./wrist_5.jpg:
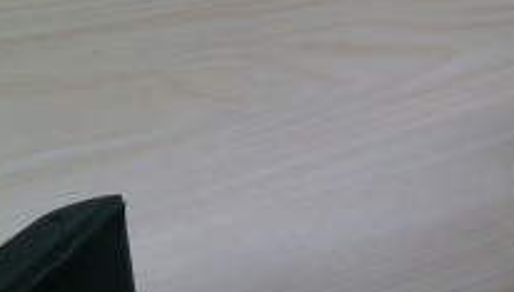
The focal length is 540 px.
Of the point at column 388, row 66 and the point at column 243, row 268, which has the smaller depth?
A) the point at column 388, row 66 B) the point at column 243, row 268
B
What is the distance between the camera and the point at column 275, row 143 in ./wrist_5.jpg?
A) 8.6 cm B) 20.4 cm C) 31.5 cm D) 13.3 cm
B
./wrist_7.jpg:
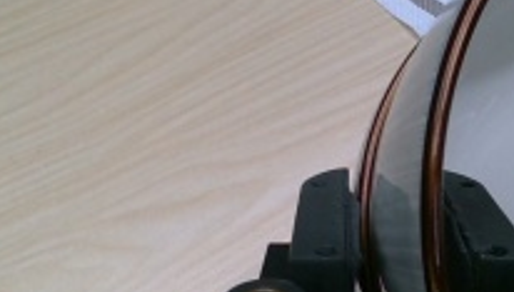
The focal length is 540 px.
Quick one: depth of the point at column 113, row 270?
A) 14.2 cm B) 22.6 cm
B
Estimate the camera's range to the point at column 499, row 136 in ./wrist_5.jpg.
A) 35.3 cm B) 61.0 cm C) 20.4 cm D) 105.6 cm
C
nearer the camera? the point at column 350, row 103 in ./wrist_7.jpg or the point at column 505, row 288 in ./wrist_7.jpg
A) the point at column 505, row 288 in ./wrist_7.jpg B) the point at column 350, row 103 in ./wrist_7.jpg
A
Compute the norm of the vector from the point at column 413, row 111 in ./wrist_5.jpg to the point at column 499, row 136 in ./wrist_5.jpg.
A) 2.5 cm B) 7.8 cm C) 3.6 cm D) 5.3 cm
C
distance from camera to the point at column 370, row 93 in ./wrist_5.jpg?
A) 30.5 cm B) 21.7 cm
B
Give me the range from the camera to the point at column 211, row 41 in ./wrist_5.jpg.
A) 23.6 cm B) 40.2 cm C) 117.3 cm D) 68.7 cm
A
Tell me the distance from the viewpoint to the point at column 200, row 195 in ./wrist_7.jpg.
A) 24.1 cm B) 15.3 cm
A
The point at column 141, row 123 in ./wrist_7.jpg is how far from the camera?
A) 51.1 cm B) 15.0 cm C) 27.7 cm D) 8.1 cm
C
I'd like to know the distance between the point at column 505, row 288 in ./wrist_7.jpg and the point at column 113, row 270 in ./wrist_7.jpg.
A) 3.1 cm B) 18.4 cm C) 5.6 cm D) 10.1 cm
B
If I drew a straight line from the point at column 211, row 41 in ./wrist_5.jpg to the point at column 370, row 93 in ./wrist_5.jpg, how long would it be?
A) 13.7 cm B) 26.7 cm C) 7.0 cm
C
